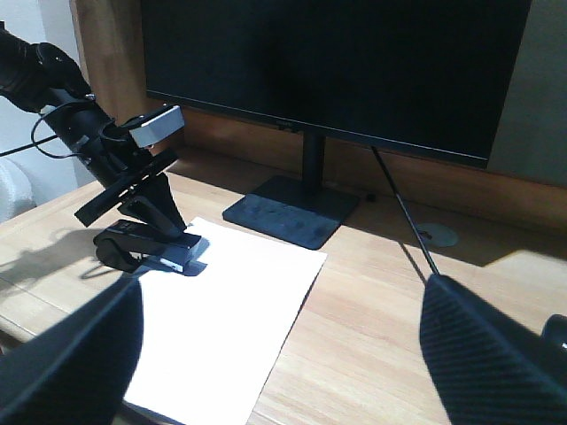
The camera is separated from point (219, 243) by 620mm.
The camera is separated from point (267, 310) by 501mm.
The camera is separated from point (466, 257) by 614mm.
